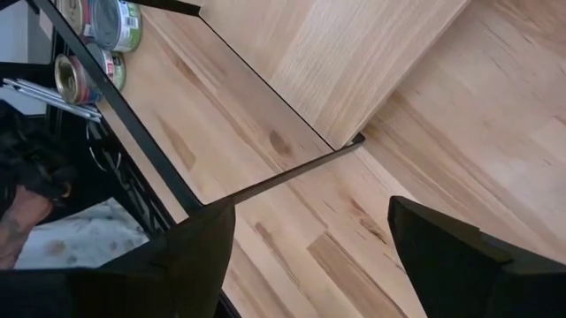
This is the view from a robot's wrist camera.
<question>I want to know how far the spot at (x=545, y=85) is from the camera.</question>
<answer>About 183 mm.</answer>
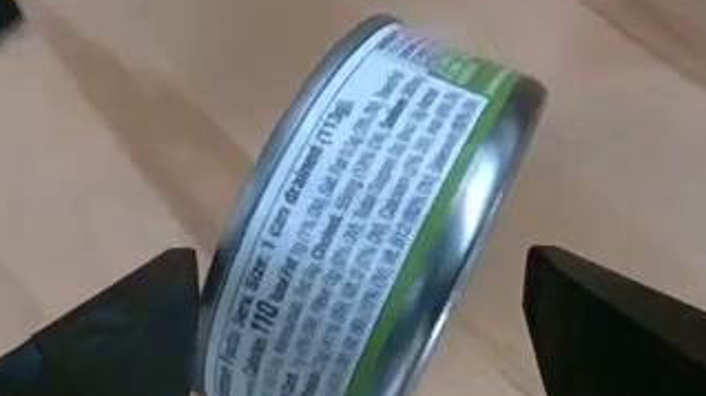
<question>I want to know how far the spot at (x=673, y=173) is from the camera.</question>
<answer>About 173 mm.</answer>
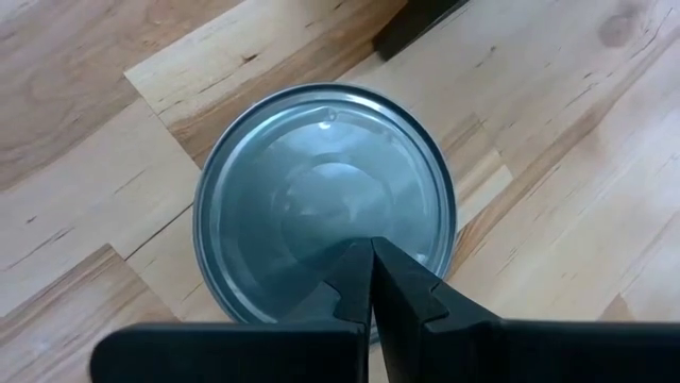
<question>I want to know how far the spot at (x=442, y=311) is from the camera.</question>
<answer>About 61 mm.</answer>
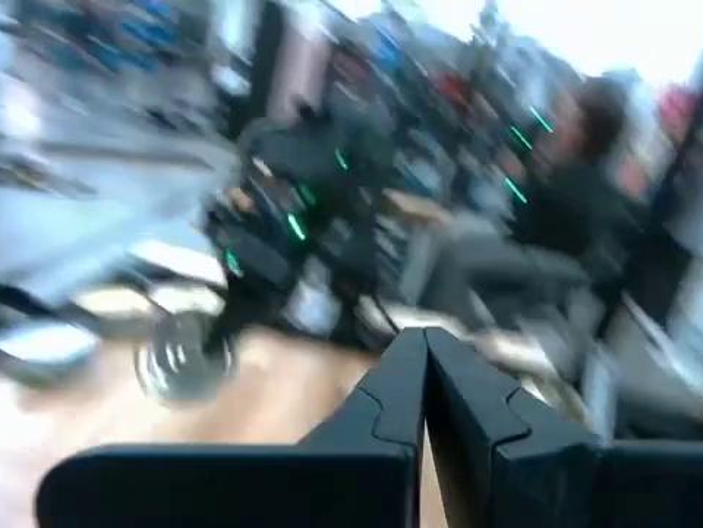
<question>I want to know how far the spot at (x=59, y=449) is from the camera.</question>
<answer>About 471 mm.</answer>
